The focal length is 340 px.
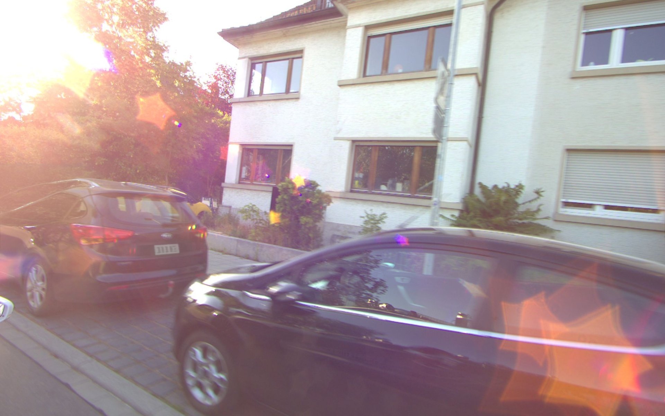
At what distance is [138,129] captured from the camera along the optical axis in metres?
14.6

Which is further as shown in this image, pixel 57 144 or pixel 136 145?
pixel 136 145

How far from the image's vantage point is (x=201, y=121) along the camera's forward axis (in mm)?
16469

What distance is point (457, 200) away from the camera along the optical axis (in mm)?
7926

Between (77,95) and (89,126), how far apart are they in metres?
5.25

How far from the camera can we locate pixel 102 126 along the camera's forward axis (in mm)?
13868

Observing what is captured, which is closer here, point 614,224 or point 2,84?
point 614,224

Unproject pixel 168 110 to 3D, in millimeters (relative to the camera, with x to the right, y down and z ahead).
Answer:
(-6662, -4111, 13718)

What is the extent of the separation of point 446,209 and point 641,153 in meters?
3.95

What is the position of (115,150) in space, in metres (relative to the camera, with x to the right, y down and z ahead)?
(-9.08, -2.66, 14.18)

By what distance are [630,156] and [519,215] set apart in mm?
2405

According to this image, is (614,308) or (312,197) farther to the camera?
(312,197)

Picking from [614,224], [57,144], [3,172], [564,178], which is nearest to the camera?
[614,224]

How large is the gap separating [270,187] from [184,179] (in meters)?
9.80

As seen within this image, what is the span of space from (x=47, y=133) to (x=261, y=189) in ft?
33.2

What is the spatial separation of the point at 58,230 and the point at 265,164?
10.7 m

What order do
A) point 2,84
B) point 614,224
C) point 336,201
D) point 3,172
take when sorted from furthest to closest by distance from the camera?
point 2,84, point 3,172, point 336,201, point 614,224

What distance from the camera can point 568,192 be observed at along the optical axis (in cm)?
756

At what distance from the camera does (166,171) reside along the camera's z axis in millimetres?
16511

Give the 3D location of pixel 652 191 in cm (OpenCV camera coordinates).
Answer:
(641, -49, 688)

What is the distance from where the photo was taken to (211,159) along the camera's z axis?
1698cm

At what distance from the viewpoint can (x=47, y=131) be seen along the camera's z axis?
1448 cm

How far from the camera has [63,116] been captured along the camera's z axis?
15.9 m
